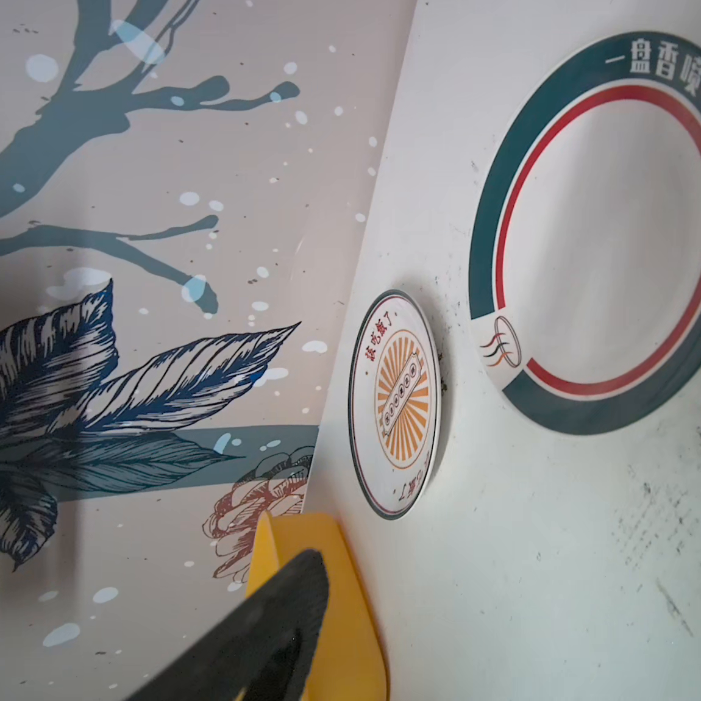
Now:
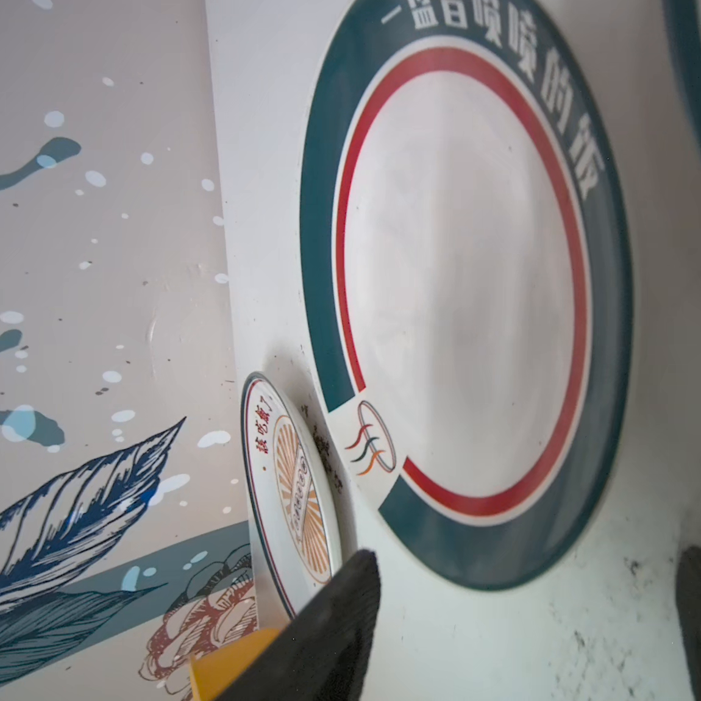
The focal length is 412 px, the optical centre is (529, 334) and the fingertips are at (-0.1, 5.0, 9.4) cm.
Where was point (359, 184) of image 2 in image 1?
[545, 158]
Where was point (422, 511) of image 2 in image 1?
[538, 393]
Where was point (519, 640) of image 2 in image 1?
[593, 494]
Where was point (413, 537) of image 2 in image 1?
[528, 408]
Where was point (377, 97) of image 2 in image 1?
[583, 105]
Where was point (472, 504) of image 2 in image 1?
[584, 388]
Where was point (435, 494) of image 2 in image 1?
[552, 382]
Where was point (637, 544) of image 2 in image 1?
out of view
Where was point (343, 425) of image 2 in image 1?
[481, 330]
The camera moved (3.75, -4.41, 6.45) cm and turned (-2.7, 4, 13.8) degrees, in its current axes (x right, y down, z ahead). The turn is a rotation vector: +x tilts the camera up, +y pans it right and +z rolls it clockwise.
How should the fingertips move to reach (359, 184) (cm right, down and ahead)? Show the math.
Same point in image 1: (545, 158)
Lens distortion: small
Without the rotation = (545, 158) rotated by (2.7, -4, -13.8) degrees = (471, 139)
Shift in x = 471 − 359 = 112 px
Pixels from centre = 471 − 529 = -58 px
Depth = (focal length × move right − pixels from centre × move ahead) / shift = (412 × 3.75 − (-58) × 6.45) / 112 = (1545 − (-374.1)) / 112 = 1919.1 / 112 = 17.1 cm
Right of the camera ≈ -7.1 cm
Down from the camera ≈ -5.9 cm
From the fingertips = (right, down, depth) − fingertips = (-7.1, -5.9, 17.1) − (-0.1, 5.0, 9.4) = (-7.0, -10.9, 7.7) cm
Between the fingers? no
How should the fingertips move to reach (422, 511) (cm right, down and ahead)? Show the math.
Same point in image 1: (538, 393)
Lens distortion: small
Without the rotation = (538, 393) rotated by (2.7, -4, -13.8) degrees = (521, 373)
Shift in y = 373 − 511 = -138 px
Pixels from centre = 373 − 334 = 39 px
Depth = (focal length × move down − pixels from centre × move ahead) / shift = (412 × (-4.41) − 39 × 6.45) / (-138) = (-1816.92 − 251.55) / (-138) = -2068.47 / (-138) = 15.0 cm
Right of the camera ≈ -3.9 cm
Down from the camera ≈ 6.0 cm
From the fingertips = (right, down, depth) − fingertips = (-3.9, 6.0, 15.0) − (-0.1, 5.0, 9.4) = (-3.8, 1.0, 5.6) cm
Between the fingers? no
